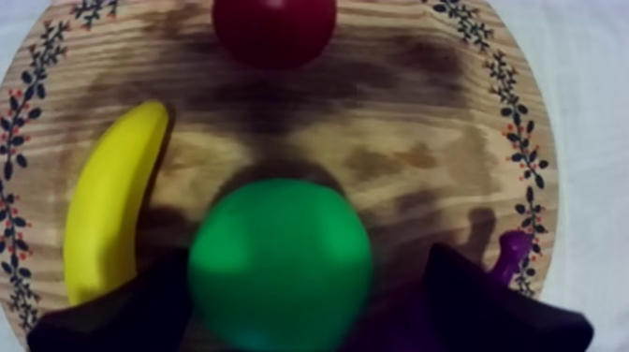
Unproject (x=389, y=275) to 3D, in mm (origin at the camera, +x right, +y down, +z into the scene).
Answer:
(31, 46, 166)

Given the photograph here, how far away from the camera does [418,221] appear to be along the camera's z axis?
16.8 centimetres

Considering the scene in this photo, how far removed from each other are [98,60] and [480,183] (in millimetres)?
190

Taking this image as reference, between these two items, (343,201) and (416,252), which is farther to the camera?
(416,252)

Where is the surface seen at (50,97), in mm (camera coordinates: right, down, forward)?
(-123, -36, 125)

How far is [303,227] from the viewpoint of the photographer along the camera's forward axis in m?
0.111

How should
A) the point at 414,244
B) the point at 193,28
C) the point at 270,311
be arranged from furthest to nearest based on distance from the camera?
1. the point at 414,244
2. the point at 193,28
3. the point at 270,311

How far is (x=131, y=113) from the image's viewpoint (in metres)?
0.123

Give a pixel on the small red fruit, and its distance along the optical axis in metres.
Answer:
[273,29], 0.119 metres

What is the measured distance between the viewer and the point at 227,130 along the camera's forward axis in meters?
0.149

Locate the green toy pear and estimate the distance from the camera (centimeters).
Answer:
[281, 258], 10.8 centimeters

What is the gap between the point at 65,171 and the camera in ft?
0.431

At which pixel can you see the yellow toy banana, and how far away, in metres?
(109, 206), 0.111 metres

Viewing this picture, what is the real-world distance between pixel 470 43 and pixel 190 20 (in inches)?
5.28

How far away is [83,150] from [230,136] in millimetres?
68

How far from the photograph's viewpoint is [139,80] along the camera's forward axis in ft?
0.453

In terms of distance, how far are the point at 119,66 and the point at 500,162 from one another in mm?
187

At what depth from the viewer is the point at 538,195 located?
0.174 metres

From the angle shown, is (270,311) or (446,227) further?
(446,227)

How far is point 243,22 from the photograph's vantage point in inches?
4.62
